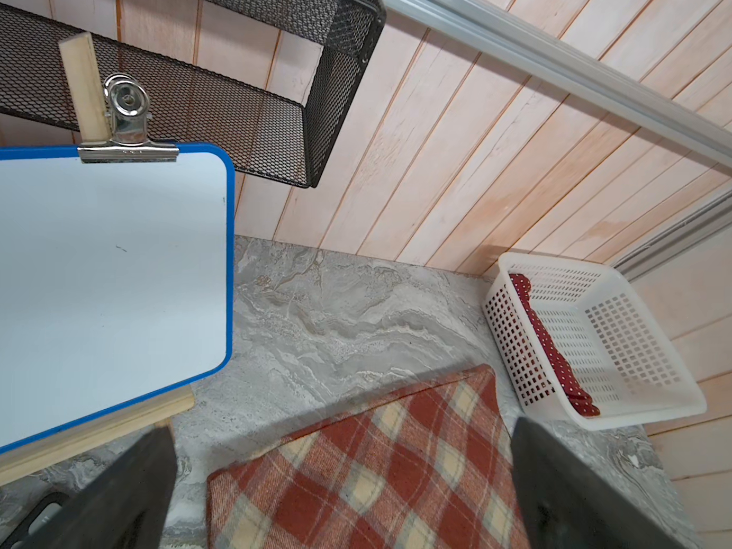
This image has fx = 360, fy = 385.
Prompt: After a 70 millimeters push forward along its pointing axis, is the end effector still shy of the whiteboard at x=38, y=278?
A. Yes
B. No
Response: A. Yes

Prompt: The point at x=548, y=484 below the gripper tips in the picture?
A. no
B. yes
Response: B. yes

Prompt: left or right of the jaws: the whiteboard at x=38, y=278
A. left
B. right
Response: A. left

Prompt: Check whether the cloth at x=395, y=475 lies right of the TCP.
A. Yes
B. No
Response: A. Yes

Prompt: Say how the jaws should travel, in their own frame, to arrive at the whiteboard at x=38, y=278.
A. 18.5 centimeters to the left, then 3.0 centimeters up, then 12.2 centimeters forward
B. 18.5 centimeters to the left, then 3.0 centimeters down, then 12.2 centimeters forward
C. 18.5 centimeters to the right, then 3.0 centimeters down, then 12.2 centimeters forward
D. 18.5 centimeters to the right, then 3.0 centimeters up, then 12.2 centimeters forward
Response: B. 18.5 centimeters to the left, then 3.0 centimeters down, then 12.2 centimeters forward

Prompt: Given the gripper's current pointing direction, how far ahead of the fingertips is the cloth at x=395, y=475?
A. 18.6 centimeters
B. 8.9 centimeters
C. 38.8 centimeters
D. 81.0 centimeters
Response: A. 18.6 centimeters

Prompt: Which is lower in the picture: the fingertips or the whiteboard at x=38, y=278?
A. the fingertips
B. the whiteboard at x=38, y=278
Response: A. the fingertips

